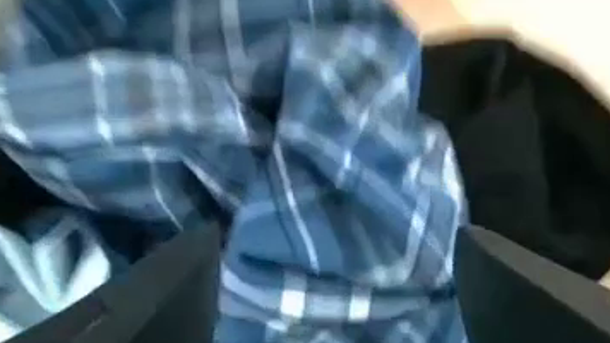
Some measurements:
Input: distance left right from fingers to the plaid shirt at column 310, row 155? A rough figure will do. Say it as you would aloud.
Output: six millimetres to the left
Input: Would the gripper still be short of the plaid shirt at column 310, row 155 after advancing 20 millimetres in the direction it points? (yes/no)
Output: yes
